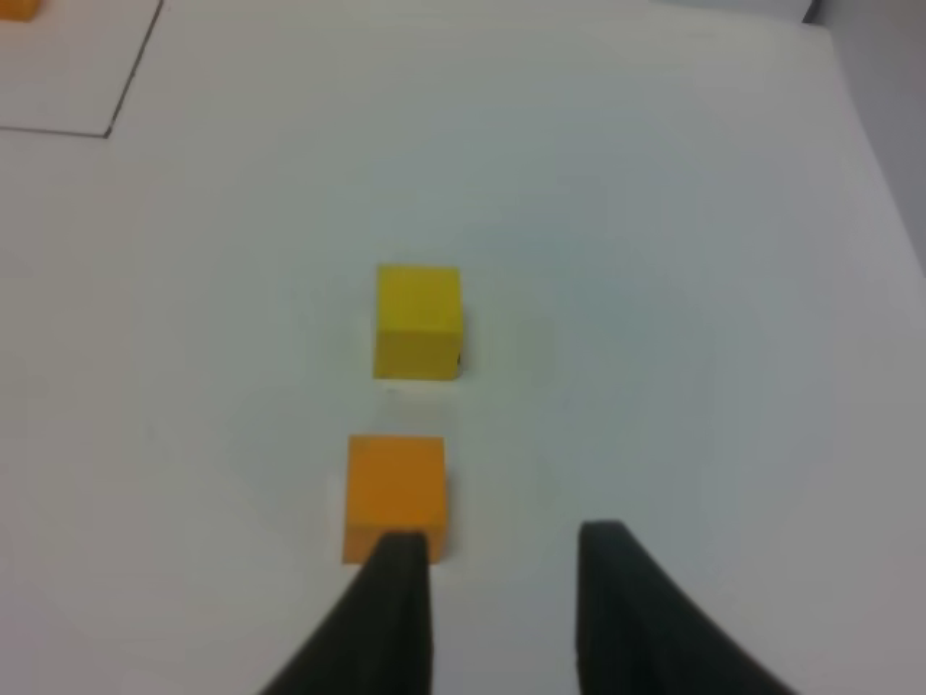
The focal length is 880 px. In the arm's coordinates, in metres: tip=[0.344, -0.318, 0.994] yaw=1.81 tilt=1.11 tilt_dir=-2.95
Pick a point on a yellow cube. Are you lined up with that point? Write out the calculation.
Yellow cube: at (420, 304)
Going straight down, the gripper lands: below the image
Error right in the image ≈ 0.005 m
Error up in the image ≈ 0.227 m
Image right, in the arm's axes = (cos(yaw), sin(yaw)) = (cos(1.81), sin(1.81)) = (-0.237, 0.972)
Image up, in the arm's axes = (-sin(yaw), cos(yaw)) = (-0.972, -0.237)
Move = error right × image right + error up × image up = 0.005 × (-0.237, 0.972) + 0.227 × (-0.972, -0.237) = (-0.222, -0.049) m
Target = tip + move = (0.344, -0.318) + (-0.222, -0.049) = (0.122, -0.367) m
Distance to move = √((-0.222)² + (-0.049)²) = 0.227 m
Lined up (within 0.02 m)? 0.227 ≥ 0.02, so no
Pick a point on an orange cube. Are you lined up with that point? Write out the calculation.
Orange cube: at (397, 477)
Going straight down, the gripper lands: below the image
Error right in the image ≈ -0.002 m
Error up in the image ≈ 0.138 m
Image right, in the arm's axes = (cos(yaw), sin(yaw)) = (cos(1.81), sin(1.81)) = (-0.237, 0.972)
Image up, in the arm's axes = (-sin(yaw), cos(yaw)) = (-0.972, -0.237)
Move = error right × image right + error up × image up = -0.002 × (-0.237, 0.972) + 0.138 × (-0.972, -0.237) = (-0.134, -0.035) m
Target = tip + move = (0.344, -0.318) + (-0.134, -0.035) = (0.210, -0.353) m
Distance to move = √((-0.134)² + (-0.035)²) = 0.138 m
Lined up (within 0.02 m)? 0.138 ≥ 0.02, so no
